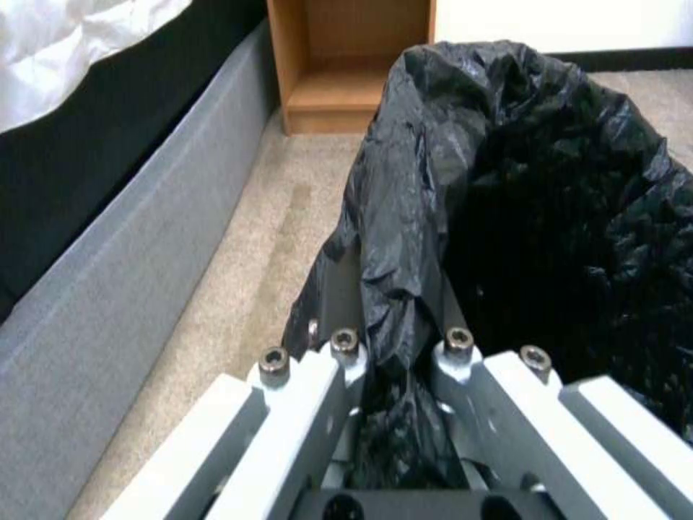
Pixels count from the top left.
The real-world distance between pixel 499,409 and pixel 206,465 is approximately 2.5 inches.
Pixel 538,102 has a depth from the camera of 6.2 inches.
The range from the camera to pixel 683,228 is 6.6 inches.
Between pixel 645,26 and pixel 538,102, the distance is 49.4 inches.
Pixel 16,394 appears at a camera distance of 14.4 inches.
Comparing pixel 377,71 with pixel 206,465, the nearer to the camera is pixel 206,465.
